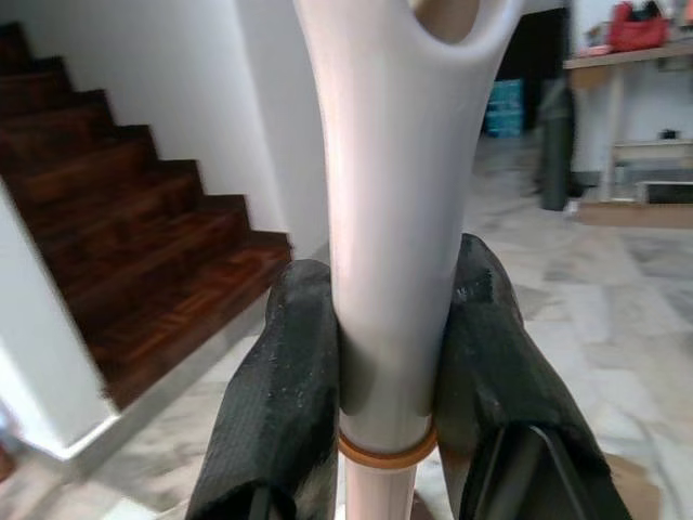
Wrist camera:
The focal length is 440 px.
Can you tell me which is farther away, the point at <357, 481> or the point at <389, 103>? the point at <357, 481>
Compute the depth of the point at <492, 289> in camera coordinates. around 82 mm
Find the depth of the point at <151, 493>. around 982 mm
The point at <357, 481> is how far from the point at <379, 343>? around 49 mm
